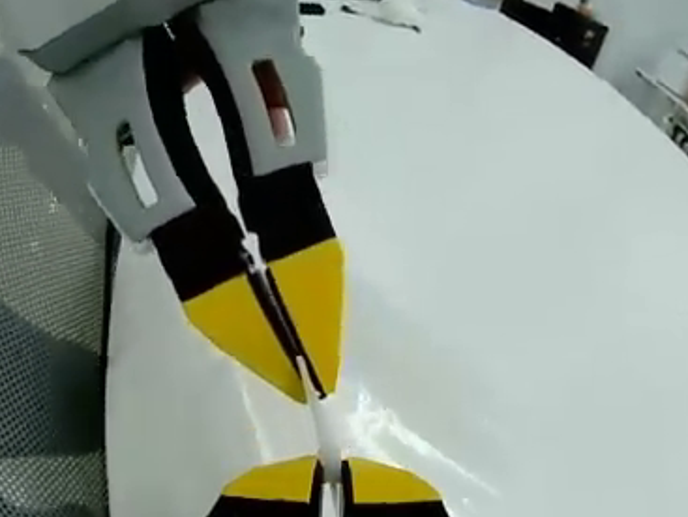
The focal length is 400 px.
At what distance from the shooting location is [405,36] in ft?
2.331

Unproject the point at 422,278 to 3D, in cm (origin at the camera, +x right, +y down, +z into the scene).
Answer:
(5.8, 1.4, 28.8)

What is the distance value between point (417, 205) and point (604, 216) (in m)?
0.262

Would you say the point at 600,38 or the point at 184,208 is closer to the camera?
the point at 184,208

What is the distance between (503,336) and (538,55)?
1.005 m

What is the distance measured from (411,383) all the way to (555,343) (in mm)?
128

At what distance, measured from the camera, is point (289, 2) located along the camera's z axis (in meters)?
0.099

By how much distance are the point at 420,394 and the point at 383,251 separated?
0.113 meters

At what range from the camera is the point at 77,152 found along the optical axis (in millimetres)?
255

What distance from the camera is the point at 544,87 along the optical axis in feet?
2.281

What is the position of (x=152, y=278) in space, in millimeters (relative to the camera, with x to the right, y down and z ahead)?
(-128, 13, 244)

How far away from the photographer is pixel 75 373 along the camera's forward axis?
0.649ft

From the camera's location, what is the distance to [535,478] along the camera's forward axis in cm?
19.7

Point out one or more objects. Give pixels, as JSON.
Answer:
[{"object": "bag", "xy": [325, 437]}]

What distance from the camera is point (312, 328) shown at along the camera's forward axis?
0.376 ft

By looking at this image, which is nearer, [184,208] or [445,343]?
[184,208]

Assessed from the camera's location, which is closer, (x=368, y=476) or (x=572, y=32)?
(x=368, y=476)

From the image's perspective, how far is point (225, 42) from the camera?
99mm
